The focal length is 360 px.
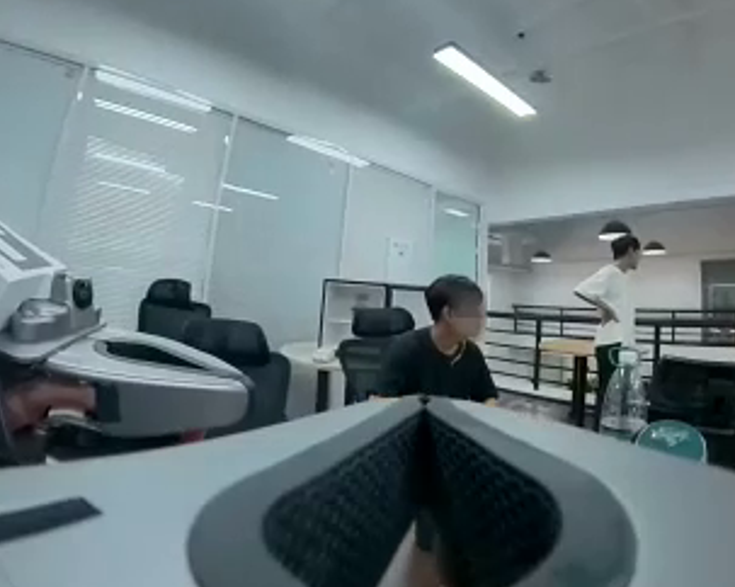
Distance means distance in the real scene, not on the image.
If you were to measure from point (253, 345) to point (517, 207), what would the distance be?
379.8cm

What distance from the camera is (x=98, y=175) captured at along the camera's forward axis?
6.841 ft

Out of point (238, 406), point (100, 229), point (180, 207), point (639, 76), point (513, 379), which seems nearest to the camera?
point (238, 406)

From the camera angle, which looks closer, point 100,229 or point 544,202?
point 100,229

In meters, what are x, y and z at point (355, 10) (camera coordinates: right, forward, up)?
(-0.190, 2.646, 2.443)

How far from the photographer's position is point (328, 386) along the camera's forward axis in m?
2.469

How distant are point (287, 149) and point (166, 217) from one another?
1.088 metres

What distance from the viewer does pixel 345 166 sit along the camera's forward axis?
3.198 m

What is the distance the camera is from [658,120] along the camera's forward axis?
2795mm

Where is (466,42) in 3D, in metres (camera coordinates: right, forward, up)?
(0.918, 2.960, 2.447)

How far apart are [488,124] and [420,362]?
3.983 metres

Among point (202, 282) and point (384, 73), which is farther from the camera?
point (384, 73)

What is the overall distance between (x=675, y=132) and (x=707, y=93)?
549mm

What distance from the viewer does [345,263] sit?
3.261 meters

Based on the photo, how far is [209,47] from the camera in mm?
2369

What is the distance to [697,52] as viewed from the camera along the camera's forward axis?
216.1 cm

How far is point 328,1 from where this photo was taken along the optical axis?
2559 mm

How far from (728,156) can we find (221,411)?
4.207 metres

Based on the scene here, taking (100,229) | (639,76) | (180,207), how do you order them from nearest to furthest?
(100,229) → (180,207) → (639,76)

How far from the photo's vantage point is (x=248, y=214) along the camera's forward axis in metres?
2.717

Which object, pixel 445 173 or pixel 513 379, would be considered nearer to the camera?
pixel 445 173

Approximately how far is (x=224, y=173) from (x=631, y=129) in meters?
4.022

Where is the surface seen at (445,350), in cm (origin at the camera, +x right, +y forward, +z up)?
(29.7, 141.8, -22.7)
